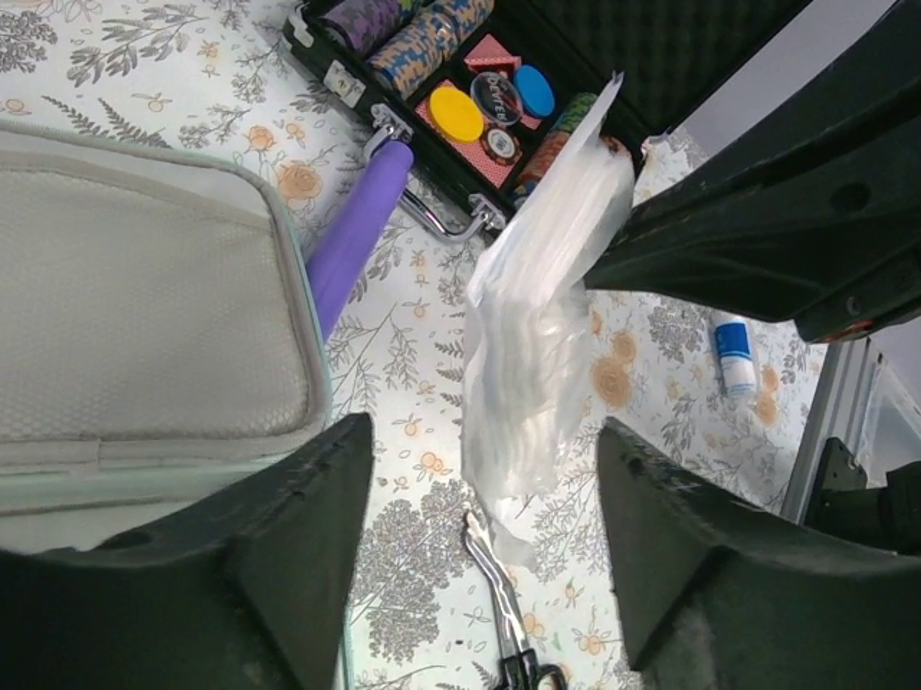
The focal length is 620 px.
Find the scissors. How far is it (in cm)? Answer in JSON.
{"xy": [523, 661], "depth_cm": 41.0}
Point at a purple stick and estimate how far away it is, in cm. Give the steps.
Pixel: (340, 258)
Edges: (331, 225), (374, 246)
Size in pixels = √((374 - 331)² + (246 - 225)²) = 48 px
True size ≈ 3.0 cm
Depth = focal length × true size / size in pixels = 620 × 3.0 / 48 = 38.8 cm
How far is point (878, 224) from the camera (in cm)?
16.0
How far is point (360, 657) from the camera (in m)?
0.359
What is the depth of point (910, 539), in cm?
54.9
